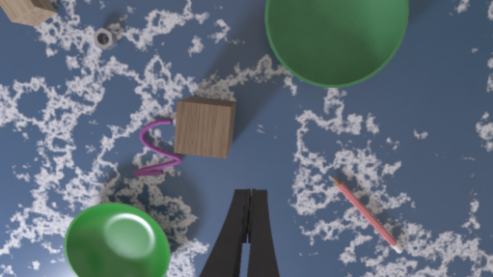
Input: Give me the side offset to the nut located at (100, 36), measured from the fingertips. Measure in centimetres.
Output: 17.2cm left, roughly.
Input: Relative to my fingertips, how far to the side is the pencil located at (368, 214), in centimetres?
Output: It's 12.8cm right.
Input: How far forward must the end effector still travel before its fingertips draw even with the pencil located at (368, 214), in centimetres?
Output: 12.2cm forward.
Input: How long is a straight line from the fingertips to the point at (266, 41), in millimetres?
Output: It measures 185mm.
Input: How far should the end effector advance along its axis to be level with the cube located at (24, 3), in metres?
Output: 0.149m along the approach axis.
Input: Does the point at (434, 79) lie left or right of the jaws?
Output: Right, judging by the image.
